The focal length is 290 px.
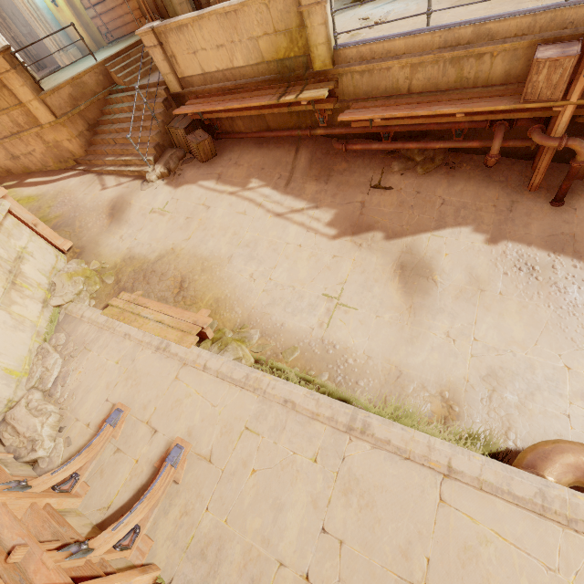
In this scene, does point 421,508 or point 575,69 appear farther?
point 575,69

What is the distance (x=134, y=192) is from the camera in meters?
8.77

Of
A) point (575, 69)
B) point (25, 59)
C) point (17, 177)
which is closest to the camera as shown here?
point (575, 69)

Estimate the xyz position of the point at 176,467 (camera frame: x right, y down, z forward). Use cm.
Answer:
(-162, 246, 409)

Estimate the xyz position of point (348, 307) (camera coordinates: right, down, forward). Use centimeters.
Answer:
(115, 31, 597)

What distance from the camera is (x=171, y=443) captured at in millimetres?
4387

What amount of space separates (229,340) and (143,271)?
3.27 metres

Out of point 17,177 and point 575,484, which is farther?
point 17,177

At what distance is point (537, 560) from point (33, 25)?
18.1 m

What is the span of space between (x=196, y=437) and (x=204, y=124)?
29.8 feet

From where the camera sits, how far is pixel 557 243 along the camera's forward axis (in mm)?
5777

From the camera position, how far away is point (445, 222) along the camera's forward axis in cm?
652

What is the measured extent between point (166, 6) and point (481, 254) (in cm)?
1386

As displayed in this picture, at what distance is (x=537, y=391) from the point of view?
4.73 metres

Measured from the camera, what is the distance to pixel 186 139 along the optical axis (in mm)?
8602

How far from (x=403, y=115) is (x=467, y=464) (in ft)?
20.5

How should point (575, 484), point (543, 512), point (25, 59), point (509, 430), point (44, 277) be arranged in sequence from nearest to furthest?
point (543, 512) < point (575, 484) < point (509, 430) < point (44, 277) < point (25, 59)

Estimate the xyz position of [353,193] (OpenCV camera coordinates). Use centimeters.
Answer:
(156, -249, 742)

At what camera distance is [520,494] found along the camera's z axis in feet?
9.95

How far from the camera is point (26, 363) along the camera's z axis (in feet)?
19.2

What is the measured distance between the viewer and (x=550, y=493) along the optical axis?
297 centimetres

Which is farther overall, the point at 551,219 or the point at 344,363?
the point at 551,219

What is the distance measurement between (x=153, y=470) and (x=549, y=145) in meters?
8.57
